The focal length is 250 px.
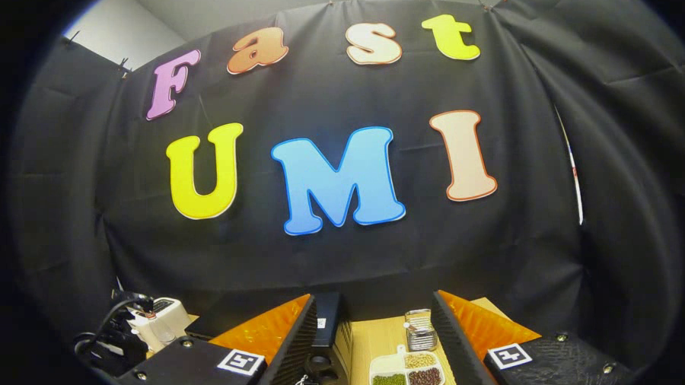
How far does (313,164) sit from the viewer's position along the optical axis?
26.42 inches

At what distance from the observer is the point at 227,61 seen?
0.702 metres

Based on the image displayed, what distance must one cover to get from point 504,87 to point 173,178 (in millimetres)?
1193

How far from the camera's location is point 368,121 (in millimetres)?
667

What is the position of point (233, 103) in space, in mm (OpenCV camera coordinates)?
(-363, -326, 692)

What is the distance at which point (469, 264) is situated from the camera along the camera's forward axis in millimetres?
651

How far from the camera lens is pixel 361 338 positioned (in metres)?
0.583

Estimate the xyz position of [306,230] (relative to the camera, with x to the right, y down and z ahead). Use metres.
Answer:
(-0.102, 0.119, 0.670)

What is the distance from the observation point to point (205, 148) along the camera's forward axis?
0.692 metres

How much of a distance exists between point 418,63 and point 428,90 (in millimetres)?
125

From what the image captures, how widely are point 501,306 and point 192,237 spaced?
3.544ft

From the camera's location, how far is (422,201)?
25.90 inches

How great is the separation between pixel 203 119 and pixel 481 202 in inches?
37.16

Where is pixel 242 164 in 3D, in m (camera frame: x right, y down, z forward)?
(-0.302, -0.094, 0.684)

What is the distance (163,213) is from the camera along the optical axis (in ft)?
2.255

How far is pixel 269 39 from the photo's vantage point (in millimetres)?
700

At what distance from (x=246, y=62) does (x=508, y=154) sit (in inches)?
37.60

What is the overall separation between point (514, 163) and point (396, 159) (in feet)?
1.290
